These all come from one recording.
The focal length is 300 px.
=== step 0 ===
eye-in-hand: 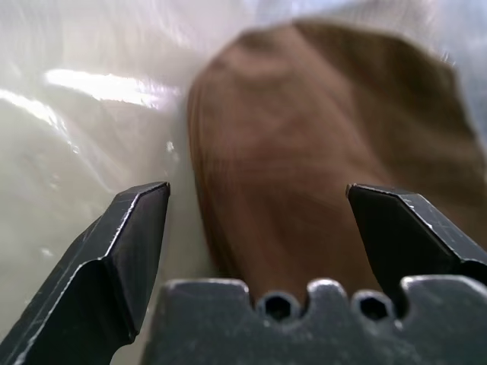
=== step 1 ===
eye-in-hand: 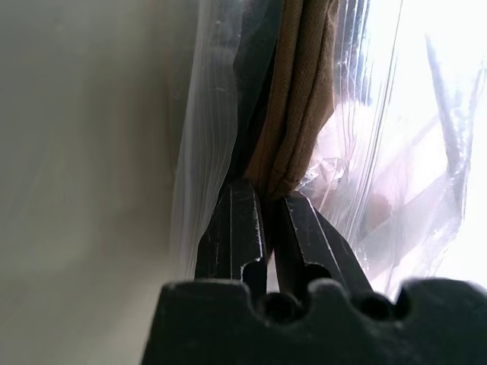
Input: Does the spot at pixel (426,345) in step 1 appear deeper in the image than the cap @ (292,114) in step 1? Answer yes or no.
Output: no
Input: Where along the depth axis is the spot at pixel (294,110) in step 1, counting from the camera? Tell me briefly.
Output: The depth is 7.8 centimetres.
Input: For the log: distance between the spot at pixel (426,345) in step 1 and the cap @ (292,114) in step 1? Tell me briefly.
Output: They're about 5.6 centimetres apart.
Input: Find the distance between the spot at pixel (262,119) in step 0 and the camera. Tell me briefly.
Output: Roughly 13.2 centimetres.
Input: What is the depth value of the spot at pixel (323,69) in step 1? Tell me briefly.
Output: The depth is 7.7 centimetres.
